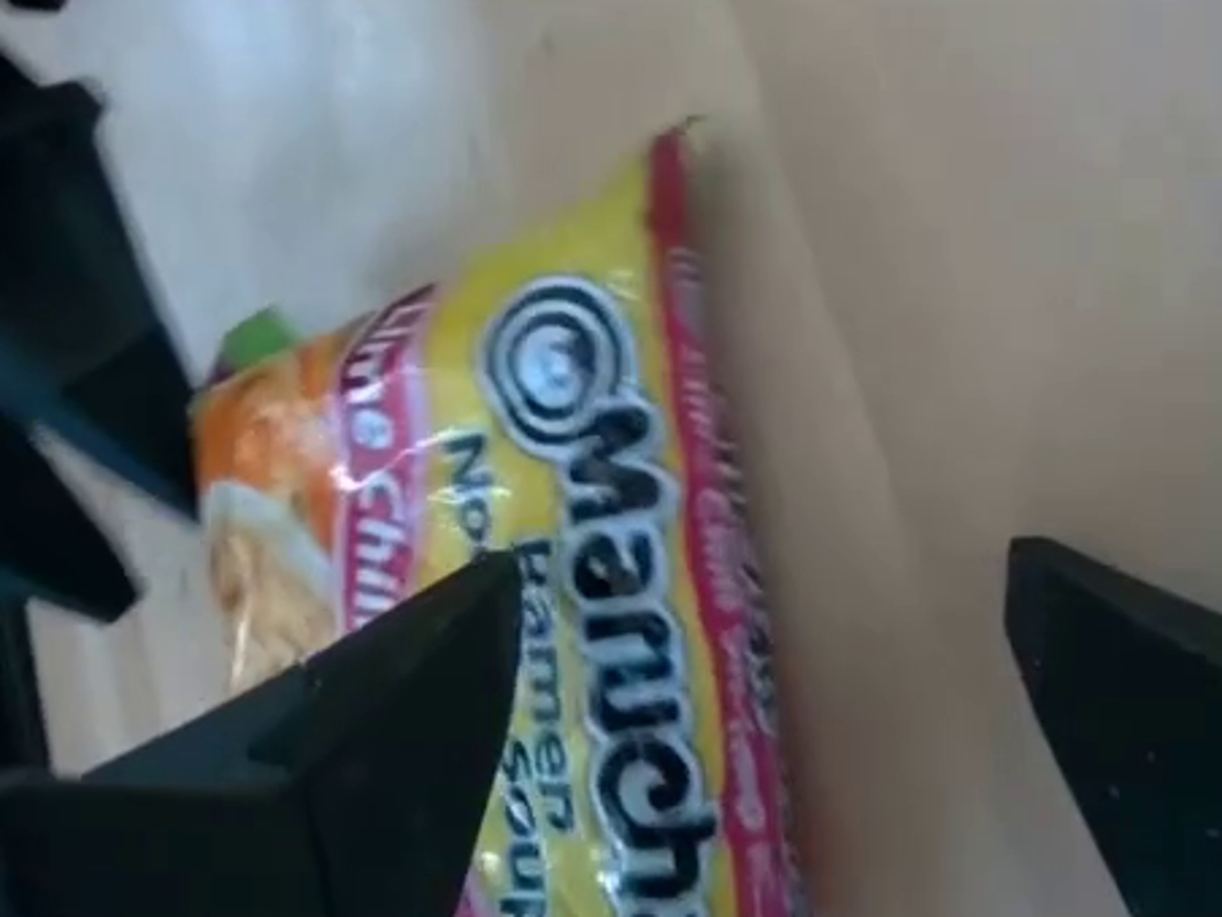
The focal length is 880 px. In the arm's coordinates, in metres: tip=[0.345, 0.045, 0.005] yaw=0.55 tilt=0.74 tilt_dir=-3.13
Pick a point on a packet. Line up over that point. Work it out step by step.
Packet: pixel (552, 558)
Spot straight below the gripper: (766, 595)
Gap right in the picture ≈ -0.024 m
Gap up in the picture ≈ 0.004 m
Picture right, in the arm's axes = (cos(yaw), sin(yaw)) = (cos(0.55), sin(0.55)) = (0.853, 0.523)
Picture up, in the arm's axes = (-sin(yaw), cos(yaw)) = (-0.523, 0.853)
Move = gap right × picture right + gap up × picture up = -0.024 × (0.853, 0.523) + 0.004 × (-0.523, 0.853) = (-0.023, -0.009) m
New position = tip + move = (0.345, 0.045) + (-0.023, -0.009) = (0.322, 0.036) m
Distance to move = √((-0.023)² + (-0.009)²) = 0.025 m
Lined up to begin with (within 0.02 m)? 0.025 ≥ 0.02, so no
